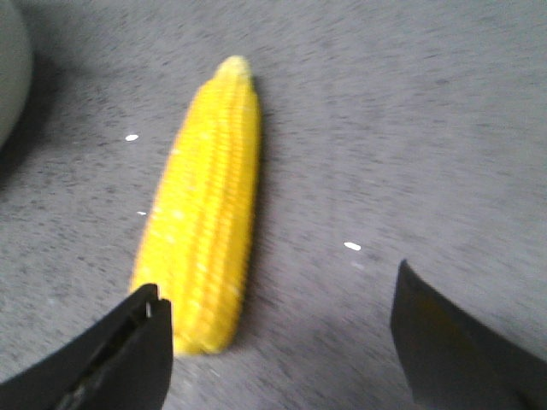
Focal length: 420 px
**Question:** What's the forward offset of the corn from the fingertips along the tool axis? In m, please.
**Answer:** 0.081 m along the approach axis.

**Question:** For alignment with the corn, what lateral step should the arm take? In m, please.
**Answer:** I'd say 0.039 m left.

